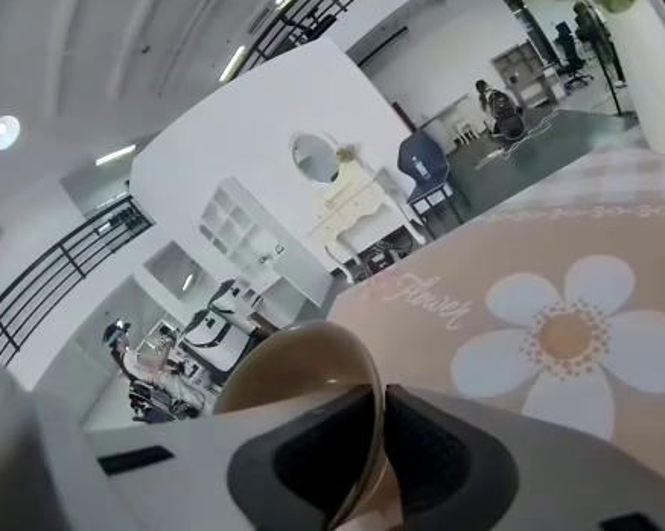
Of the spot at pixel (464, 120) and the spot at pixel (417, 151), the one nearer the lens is the spot at pixel (417, 151).
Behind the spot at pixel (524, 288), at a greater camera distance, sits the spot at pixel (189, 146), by 2.5 m.
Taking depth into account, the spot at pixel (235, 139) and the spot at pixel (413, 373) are 3.0 m apart.
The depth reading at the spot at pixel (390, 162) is 2.1 m.
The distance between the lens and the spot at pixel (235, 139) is 2.5 m.
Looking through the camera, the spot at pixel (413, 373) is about 0.2 m away.
